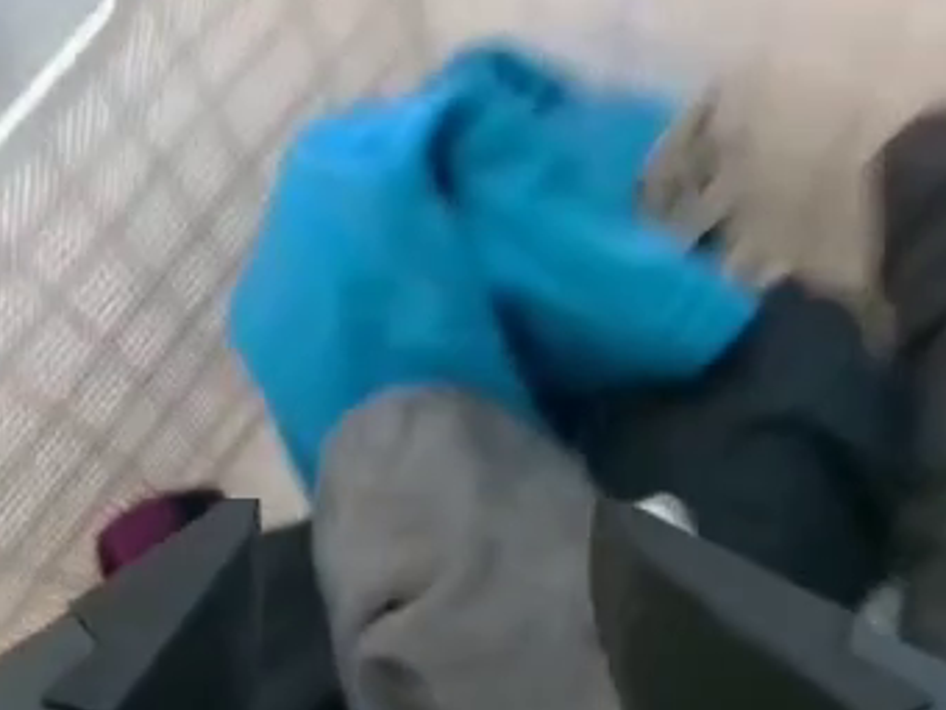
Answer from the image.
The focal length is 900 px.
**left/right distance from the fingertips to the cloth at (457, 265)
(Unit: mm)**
right by 12

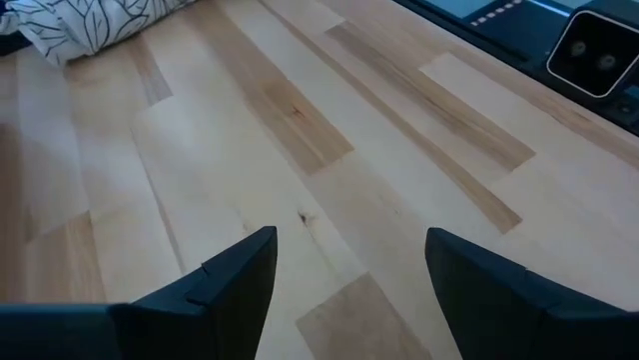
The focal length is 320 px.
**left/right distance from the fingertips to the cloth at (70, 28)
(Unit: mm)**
left by 264

